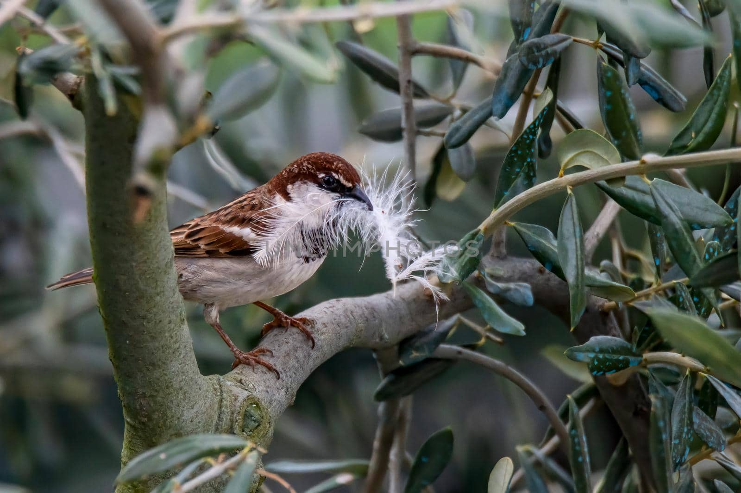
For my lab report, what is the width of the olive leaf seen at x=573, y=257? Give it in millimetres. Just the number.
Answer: 11
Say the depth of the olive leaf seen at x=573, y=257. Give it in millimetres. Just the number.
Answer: 415
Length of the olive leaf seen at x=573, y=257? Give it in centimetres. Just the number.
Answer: 5.6
